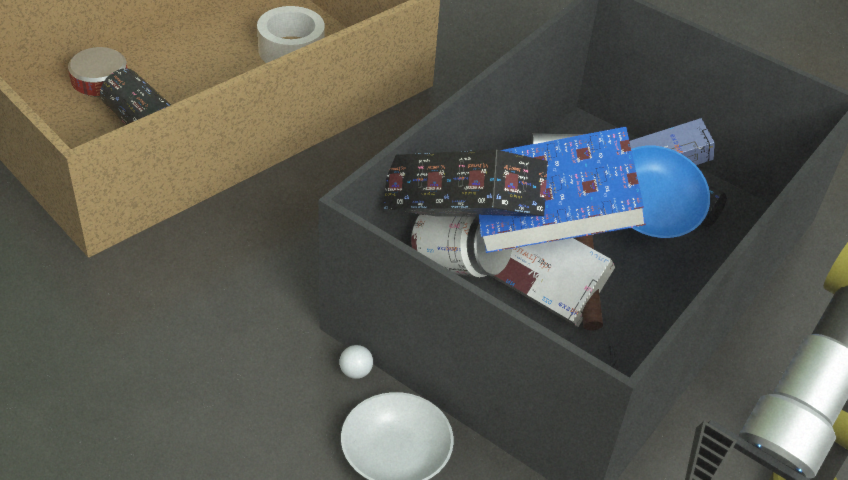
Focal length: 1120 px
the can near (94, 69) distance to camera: 1.66 metres
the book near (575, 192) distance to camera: 1.29 metres
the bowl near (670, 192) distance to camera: 1.50 metres
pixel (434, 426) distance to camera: 1.27 metres
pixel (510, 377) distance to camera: 1.19 metres
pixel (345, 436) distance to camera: 1.25 metres
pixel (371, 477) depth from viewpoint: 1.22 metres
